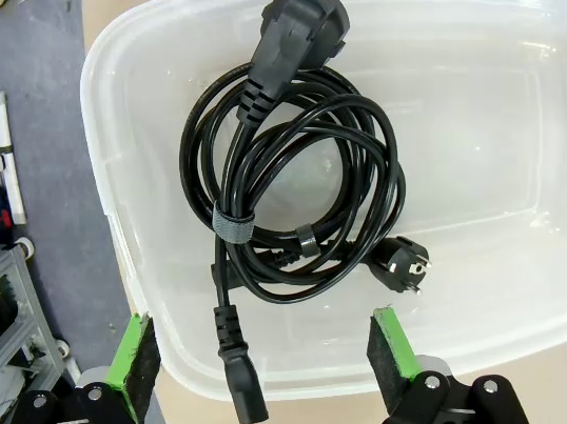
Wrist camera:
**Question:** Straight-line distance, the spot at pixel x=316, y=61 to the spot at pixel x=43, y=265? Report lengths in centimeters.
**Answer:** 153.2 centimetres

**Question:** At what distance from the camera does the spot at pixel x=421, y=146 appear? Report lengths in centimeters.
**Answer:** 26.1 centimetres

**Question:** which of the spot at pixel x=118, y=107 and the spot at pixel x=43, y=265 does the camera see from farther away
**Answer:** the spot at pixel x=43, y=265

**Question:** Work out how far the spot at pixel x=502, y=230 is from the camera's viewpoint. Report lengths in centimeters.
**Answer:** 28.0 centimetres

**Question:** If you measured from the camera, would the spot at pixel x=316, y=61 or the spot at pixel x=212, y=148 be closer?
**Answer:** the spot at pixel x=316, y=61

**Question:** Report the depth value at the spot at pixel x=443, y=177. Report lengths in centimeters.
**Answer:** 27.0 centimetres

